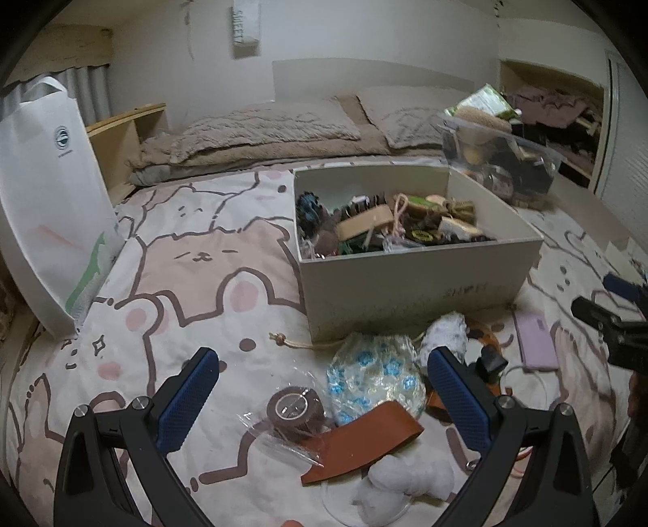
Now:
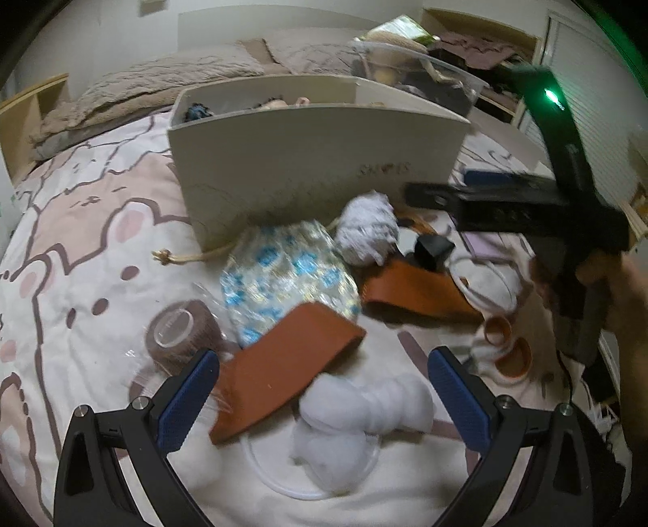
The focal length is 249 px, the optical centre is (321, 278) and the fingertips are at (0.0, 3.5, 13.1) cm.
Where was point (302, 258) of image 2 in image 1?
[391, 363]
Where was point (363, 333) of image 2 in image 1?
[421, 430]
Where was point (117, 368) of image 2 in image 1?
[233, 419]
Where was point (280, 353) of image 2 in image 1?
[363, 434]
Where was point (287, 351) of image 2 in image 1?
[369, 434]
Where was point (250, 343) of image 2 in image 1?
[343, 423]
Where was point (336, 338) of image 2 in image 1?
[403, 431]
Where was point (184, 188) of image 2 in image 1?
[309, 300]
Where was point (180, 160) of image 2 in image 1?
[308, 283]
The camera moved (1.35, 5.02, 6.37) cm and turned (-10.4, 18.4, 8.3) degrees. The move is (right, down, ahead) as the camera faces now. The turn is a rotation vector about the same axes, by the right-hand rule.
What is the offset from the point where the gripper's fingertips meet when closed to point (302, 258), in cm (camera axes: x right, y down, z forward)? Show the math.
Match in image 1: (391, 363)
Lens distortion: too large to triangulate
Estimated depth ≈ 18.4 cm
Right of the camera = (x − centre x) × depth ÷ focal length = (302 − 321) × 18.4 ÷ 249 = -1.4 cm
Down from the camera = (y − centre y) × depth ÷ focal length = (258 − 278) × 18.4 ÷ 249 = -1.5 cm
From the fingertips = (right, down, depth) − fingertips = (-1.4, -1.5, 18.4) − (0.0, 3.5, 13.1) = (-1.4, -5.0, 5.3) cm
Is that point where the fingertips would close? no
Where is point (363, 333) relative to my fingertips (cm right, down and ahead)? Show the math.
Match in image 1: (421, 430)
Lens distortion: too large to triangulate
Estimated depth ≈ 13.6 cm
Right of the camera = (x − centre x) × depth ÷ focal length = (363 − 321) × 13.6 ÷ 249 = 2.3 cm
Down from the camera = (y − centre y) × depth ÷ focal length = (333 − 278) × 13.6 ÷ 249 = 3.0 cm
From the fingertips = (right, down, depth) − fingertips = (2.3, 3.0, 13.6) − (0.0, 3.5, 13.1) = (2.3, -0.5, 0.5) cm
Is that point where the fingertips would close? maybe
